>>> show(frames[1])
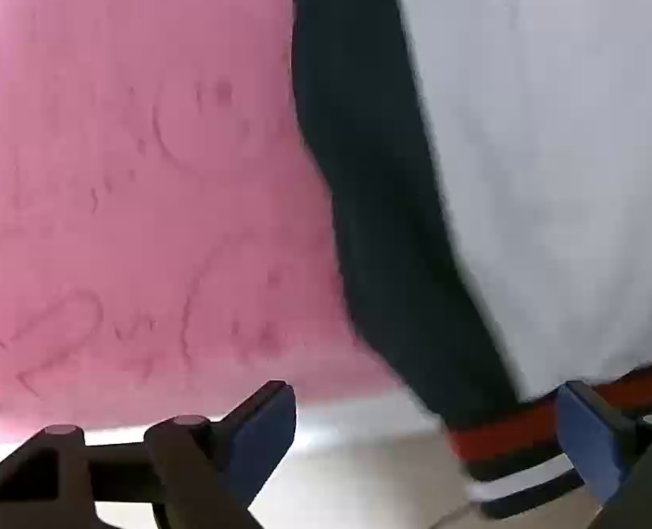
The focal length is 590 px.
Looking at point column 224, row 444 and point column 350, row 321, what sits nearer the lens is point column 224, row 444.
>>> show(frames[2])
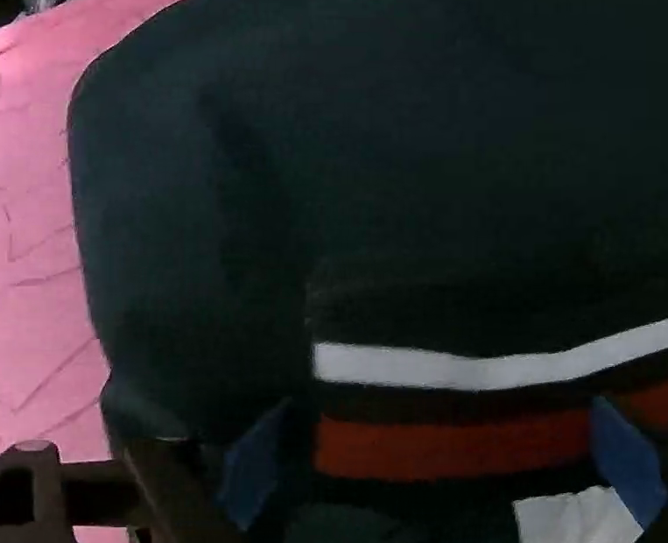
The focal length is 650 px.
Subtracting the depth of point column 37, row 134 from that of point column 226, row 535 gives -16.4 cm.
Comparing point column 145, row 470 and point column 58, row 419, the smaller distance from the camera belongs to point column 145, row 470.
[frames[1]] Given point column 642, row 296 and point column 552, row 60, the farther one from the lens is point column 552, row 60.
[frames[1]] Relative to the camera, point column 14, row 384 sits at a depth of 20.4 cm.
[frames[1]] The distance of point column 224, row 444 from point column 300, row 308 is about 8.7 cm.
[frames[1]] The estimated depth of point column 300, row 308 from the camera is 18.9 cm.
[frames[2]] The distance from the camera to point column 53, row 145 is 23.4 cm.
